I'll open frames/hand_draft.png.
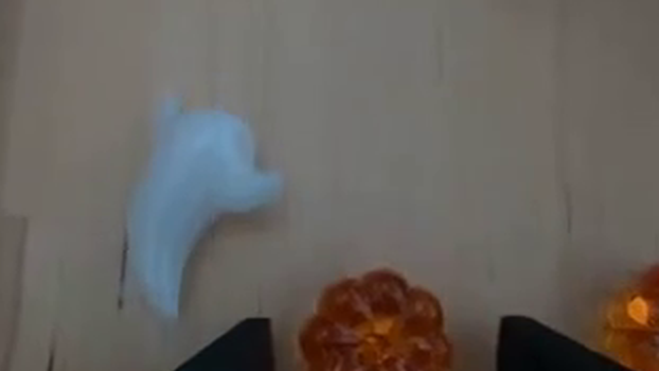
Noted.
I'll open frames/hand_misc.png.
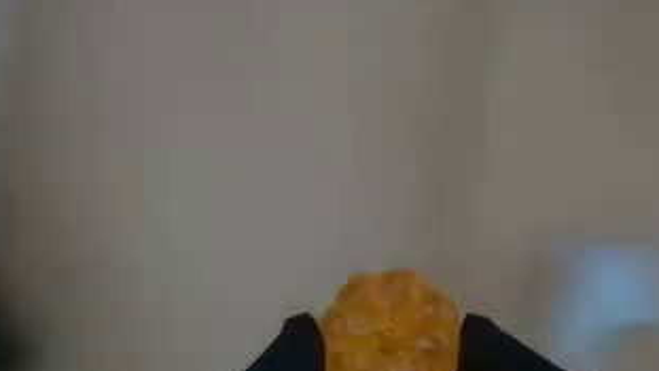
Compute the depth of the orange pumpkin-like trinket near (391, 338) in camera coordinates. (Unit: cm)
about 10.0 centimetres
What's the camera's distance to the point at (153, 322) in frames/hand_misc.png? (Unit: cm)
about 17.6 centimetres
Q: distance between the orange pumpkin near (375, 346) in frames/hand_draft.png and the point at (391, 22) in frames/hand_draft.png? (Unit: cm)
about 5.5 centimetres
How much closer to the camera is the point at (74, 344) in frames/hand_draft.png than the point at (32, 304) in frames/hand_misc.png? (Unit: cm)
8.0 centimetres
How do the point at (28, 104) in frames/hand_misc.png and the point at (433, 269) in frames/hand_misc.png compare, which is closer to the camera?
the point at (433, 269) in frames/hand_misc.png
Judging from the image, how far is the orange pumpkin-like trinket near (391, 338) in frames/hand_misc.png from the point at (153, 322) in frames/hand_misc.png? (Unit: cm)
about 9.4 centimetres
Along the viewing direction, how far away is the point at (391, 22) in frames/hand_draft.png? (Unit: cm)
about 12.0 centimetres
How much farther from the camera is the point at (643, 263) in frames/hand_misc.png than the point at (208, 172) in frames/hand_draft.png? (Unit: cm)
5.1 centimetres
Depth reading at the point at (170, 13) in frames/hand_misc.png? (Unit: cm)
about 19.0 centimetres
